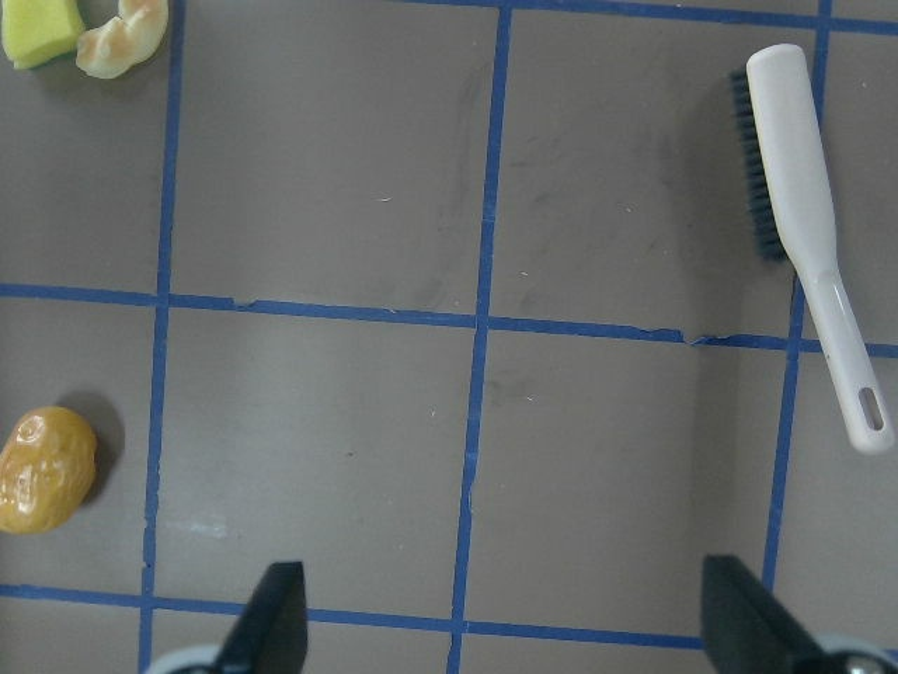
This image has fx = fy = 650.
1. If the handle located at (862, 400) is tapped gently on its right side as the camera sees it, so it shifts a bit, are the potato located at (48, 469) and the handle located at (862, 400) further apart or closer together afterwards?
closer together
2. Would a robot be mistaken if it reported that the potato located at (48, 469) appears left of the handle located at (862, 400) in the camera image?
no
